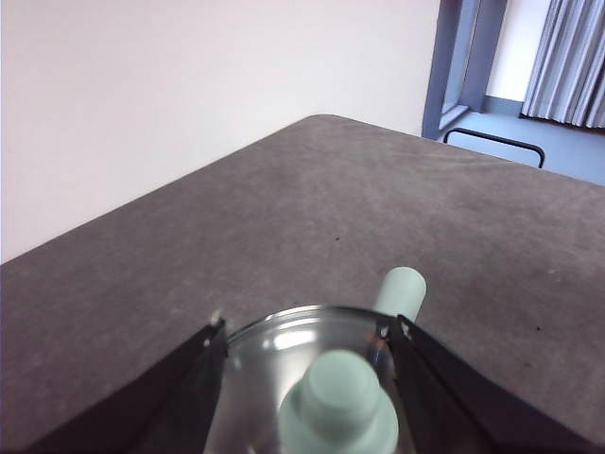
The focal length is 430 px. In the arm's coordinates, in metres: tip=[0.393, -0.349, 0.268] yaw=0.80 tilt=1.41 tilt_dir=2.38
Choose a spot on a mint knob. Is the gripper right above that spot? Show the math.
Mint knob: at (337, 410)
Going straight down, the gripper lands at: (316, 432)
Error right in the picture ≈ 0.008 m
Error up in the picture ≈ 0.003 m
Picture right, in the arm's axes = (cos(yaw), sin(yaw)) = (cos(0.80), sin(0.80)) = (0.697, 0.717)
Picture up, in the arm's axes = (-sin(yaw), cos(yaw)) = (-0.717, 0.697)
Move = error right · picture right + error up · picture up = 0.008 · (0.697, 0.717) + 0.003 · (-0.717, 0.697) = (0.003, 0.008) m
Goal = tip + move = (0.393, -0.349) + (0.003, 0.008) = (0.396, -0.341) m
Length of the move = √(0.003² + 0.008²) = 0.009 m
Lined up (within 0.02 m)? 0.009 < 0.02, so yes
